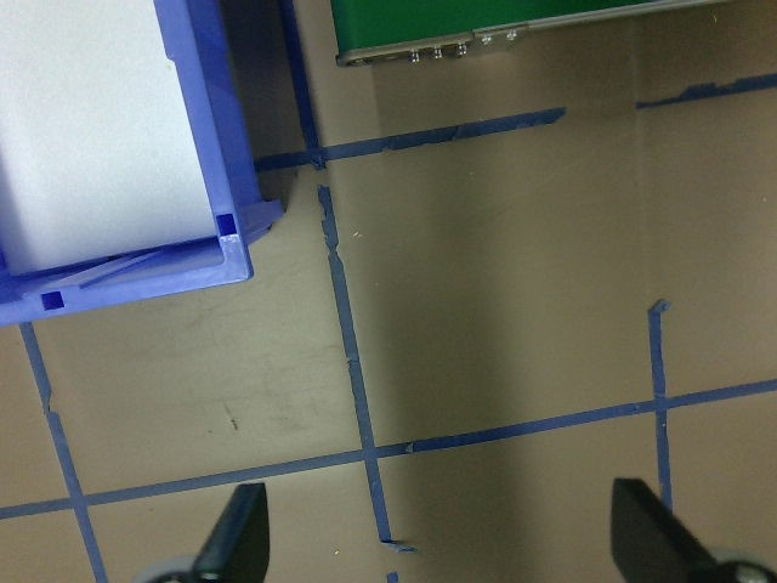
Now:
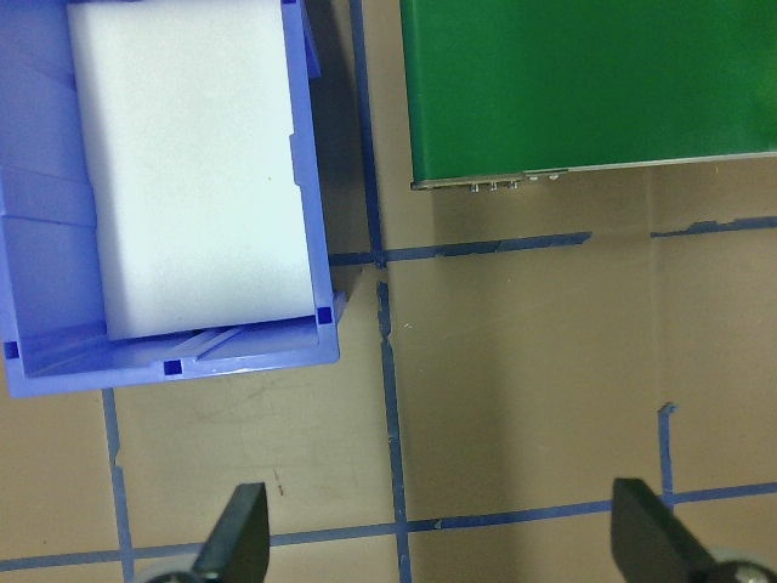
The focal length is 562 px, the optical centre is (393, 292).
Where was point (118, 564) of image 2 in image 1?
[70, 512]
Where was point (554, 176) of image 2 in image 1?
[511, 35]
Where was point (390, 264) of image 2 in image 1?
[330, 163]
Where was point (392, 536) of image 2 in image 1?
[361, 463]
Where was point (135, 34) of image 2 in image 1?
out of view
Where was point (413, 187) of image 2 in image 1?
[339, 61]
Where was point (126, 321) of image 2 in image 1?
[28, 253]
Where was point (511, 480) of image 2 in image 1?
[486, 396]
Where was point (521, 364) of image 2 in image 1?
[490, 270]
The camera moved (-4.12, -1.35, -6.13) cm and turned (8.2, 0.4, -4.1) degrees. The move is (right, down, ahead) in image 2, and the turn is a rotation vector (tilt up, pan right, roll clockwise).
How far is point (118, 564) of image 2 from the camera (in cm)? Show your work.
Same point in image 1: (70, 512)
Lens distortion: small
With the camera's turn undone = (70, 512) rotated by (-8.2, -0.4, 4.1) degrees = (24, 586)
Shift in x = 24 - 118 = -94 px
Pixels from centre = 24 - 393 = -369 px
Depth = (focal length · move right - pixels from centre · move ahead) / shift = (562 · (-4.12) - (-369) · (-6.13)) / (-94) = (-2315.44 - 2261.97) / (-94) = -4577.41 / (-94) = 48.7 cm
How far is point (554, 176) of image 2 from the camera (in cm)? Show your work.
Same point in image 1: (511, 35)
Lens distortion: small
With the camera's turn undone = (511, 35) rotated by (-8.2, -0.4, 4.1) degrees = (515, 135)
Shift in y = 135 - 176 = -41 px
Pixels from centre = 135 - 292 = -157 px
Depth = (focal length · move down - pixels from centre · move ahead) / shift = (562 · (-1.35) - (-157) · (-6.13)) / (-41) = (-758.7 - 962.41) / (-41) = -1721.11 / (-41) = 42.0 cm
